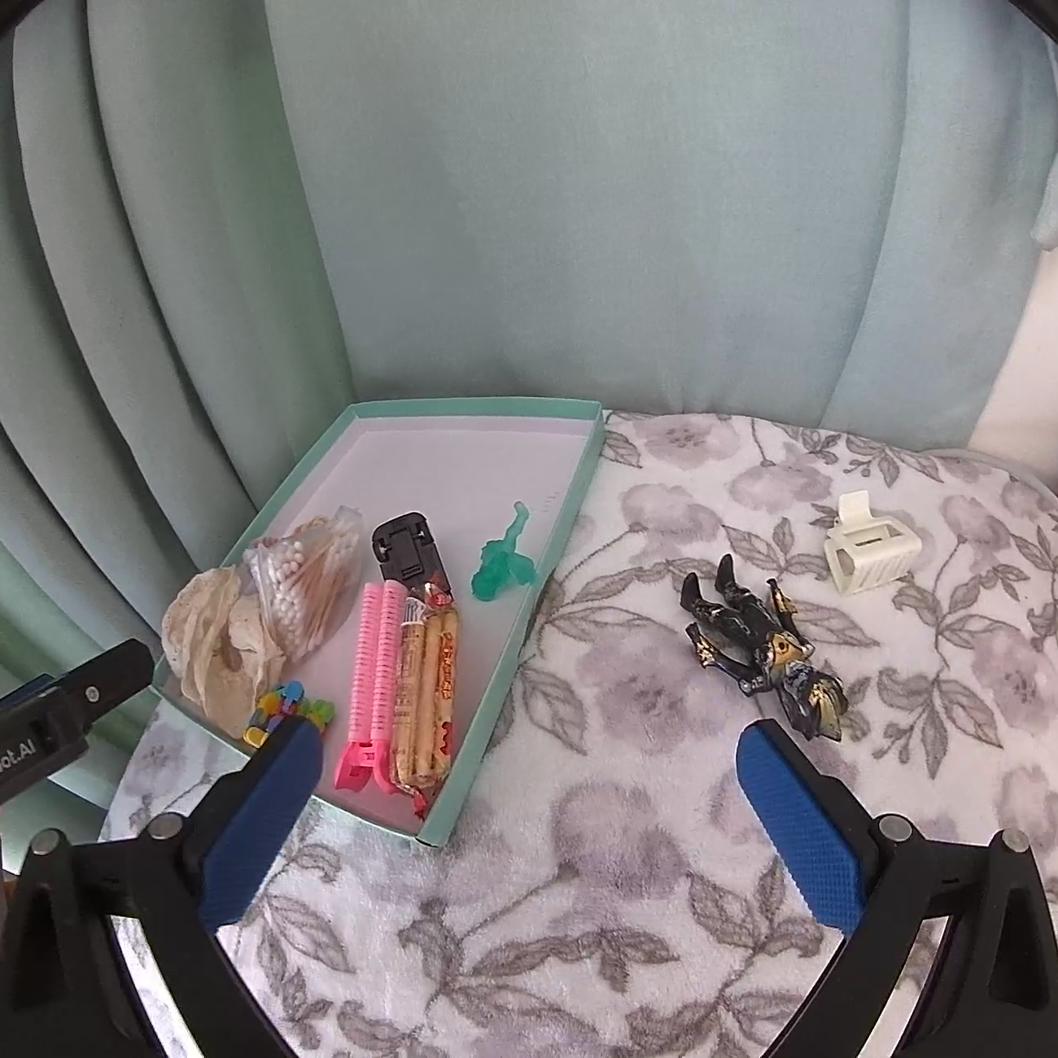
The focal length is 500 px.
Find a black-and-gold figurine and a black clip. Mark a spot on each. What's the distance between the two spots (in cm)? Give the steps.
Black-and-gold figurine: at (764, 642), depth: about 20.7 cm
Black clip: at (405, 549), depth: about 27.5 cm
Offset in the image plane: about 18.1 cm
Depth offset = 27.5 - 20.7 = 6.8 cm
Total distance = sqrt(offset in the image plane^2 + depth offset^2) = sqrt(18.1^2 + 6.8^2) = 19.3 cm
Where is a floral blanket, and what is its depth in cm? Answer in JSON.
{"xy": [679, 814], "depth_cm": 19.2}
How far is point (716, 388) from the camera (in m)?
0.32
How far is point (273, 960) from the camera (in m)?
0.17
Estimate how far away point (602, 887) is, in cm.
17.9
